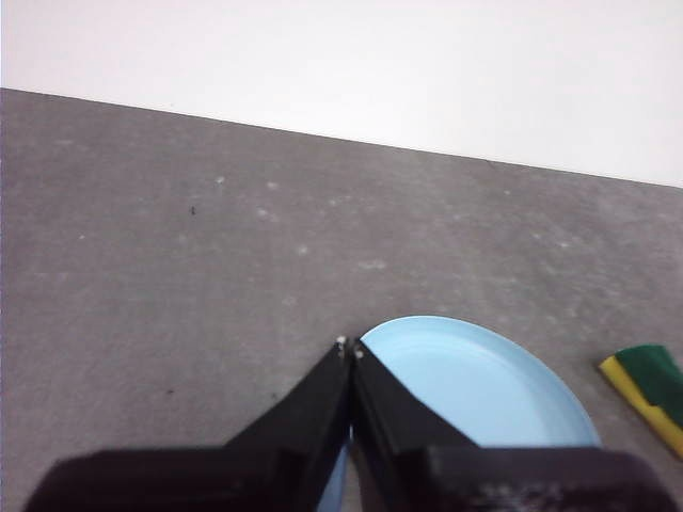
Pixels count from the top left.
Let me know the depth of the surface at (625, 69). In metres, please.
roughly 0.836 m
Quick sanity check: the surface at (535, 323) more than 0.76 m out from the camera?
no
What distance separates the surface at (505, 40) from the camera (metres)?
roughly 0.765 m
Depth reading at the surface at (496, 331) (metres)?
roughly 0.495 m
Camera-wise, the surface at (620, 332) or the surface at (122, 59), which is closer?
the surface at (620, 332)
Give the depth of the surface at (254, 123) relative to the camera. In metres, please.
roughly 0.769 m
